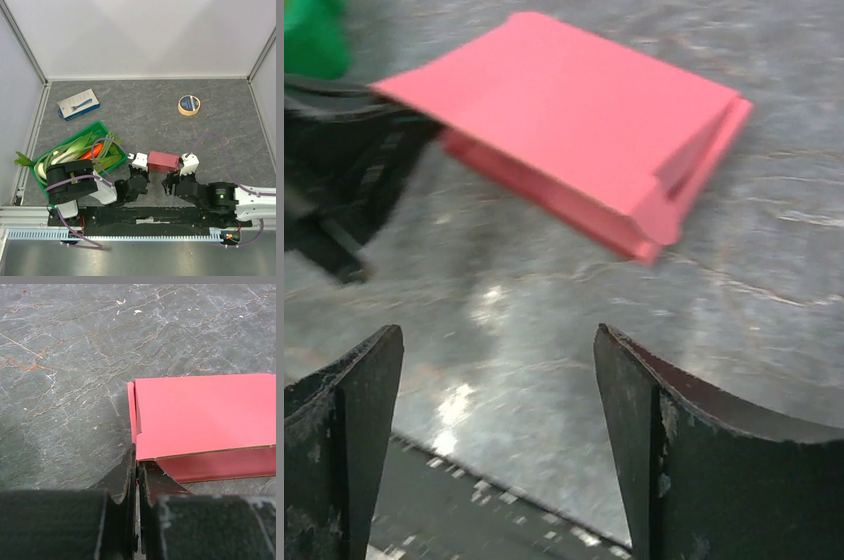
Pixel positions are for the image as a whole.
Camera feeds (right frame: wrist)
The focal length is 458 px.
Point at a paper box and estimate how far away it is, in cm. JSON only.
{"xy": [587, 140], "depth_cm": 17.2}
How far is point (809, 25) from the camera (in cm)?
22.4
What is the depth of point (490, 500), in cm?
23.9
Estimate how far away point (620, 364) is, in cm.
11.9
